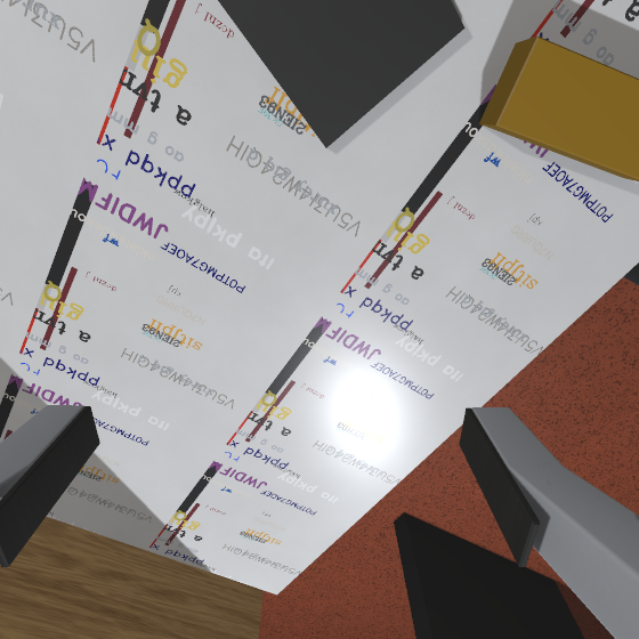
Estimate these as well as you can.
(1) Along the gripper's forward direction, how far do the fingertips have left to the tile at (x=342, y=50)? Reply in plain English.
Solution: It's 15.4 centimetres.
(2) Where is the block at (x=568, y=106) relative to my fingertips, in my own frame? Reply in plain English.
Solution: The block at (x=568, y=106) is 13.0 centimetres to the right, 7.9 centimetres up and 13.9 centimetres forward.
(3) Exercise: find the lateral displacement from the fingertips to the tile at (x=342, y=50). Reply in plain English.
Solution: That's 2.2 centimetres to the right.
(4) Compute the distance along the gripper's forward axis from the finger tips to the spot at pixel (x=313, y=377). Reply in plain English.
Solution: 17.6 centimetres from the fingertips.
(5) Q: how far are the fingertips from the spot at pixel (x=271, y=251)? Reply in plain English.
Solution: I estimate 16.9 centimetres.
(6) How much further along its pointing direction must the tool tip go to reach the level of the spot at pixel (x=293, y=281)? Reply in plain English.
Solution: 17.0 centimetres from the fingertips.
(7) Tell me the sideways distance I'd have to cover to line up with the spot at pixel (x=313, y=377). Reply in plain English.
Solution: 0.6 centimetres to the right, roughly.
